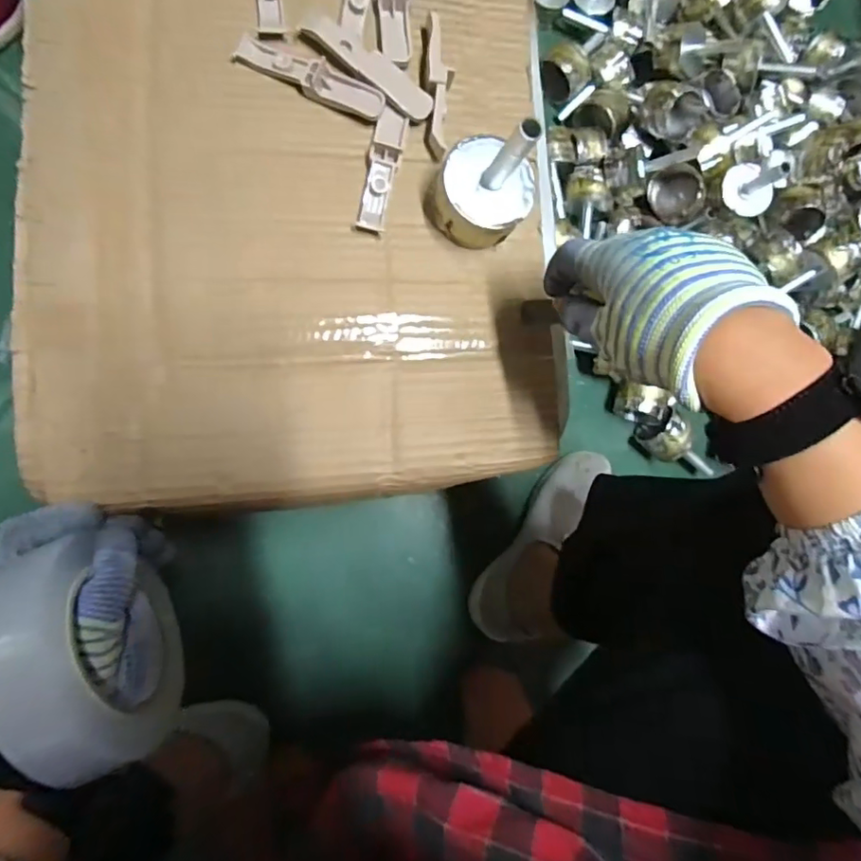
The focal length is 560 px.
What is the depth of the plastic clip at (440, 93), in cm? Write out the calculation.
Opposite edges: (438, 14), (438, 162)
Actual size: about 10.2 cm
Size in the image = 162 - 14 = 148 px
Distance = focal length * actual size / size in the image = 560 * 10.2 / 148 = 38.6 cm
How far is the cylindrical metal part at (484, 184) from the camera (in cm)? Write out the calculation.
Opposite edges: (482, 135), (482, 249)
Actual size: about 6.9 cm
Size in the image = 249 - 135 = 114 px
Distance = focal length * actual size / size in the image = 560 * 6.9 / 114 = 33.9 cm
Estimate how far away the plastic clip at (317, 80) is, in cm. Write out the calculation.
Opposite edges: (241, 42), (382, 111)
Actual size: about 10.4 cm
Size in the image = sqrt((382 - 241)^2 + (111 - 42)^2) = 157 px
Distance = focal length * actual size / size in the image = 560 * 10.4 / 157 = 37.1 cm
